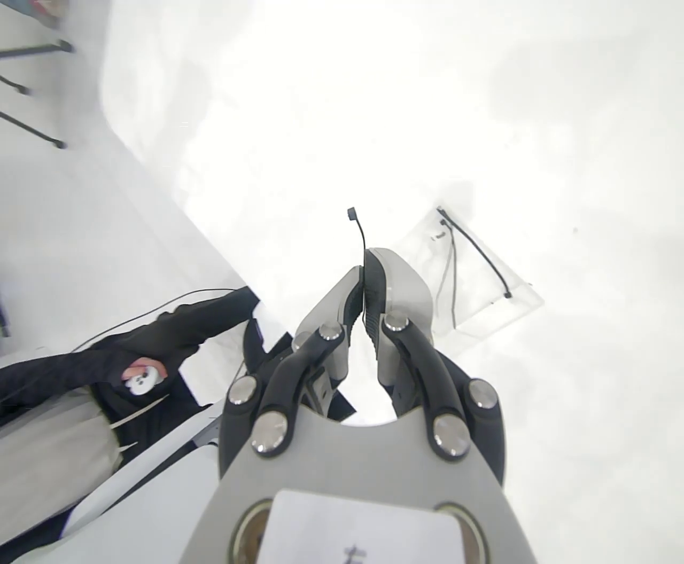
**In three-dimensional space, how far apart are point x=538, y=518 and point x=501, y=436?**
roughly 28.0 cm

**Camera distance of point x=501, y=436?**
roughly 6.3 cm

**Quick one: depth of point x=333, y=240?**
roughly 24.4 cm

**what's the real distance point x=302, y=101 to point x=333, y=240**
roughly 13.5 cm

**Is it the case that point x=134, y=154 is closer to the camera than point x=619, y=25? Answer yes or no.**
no

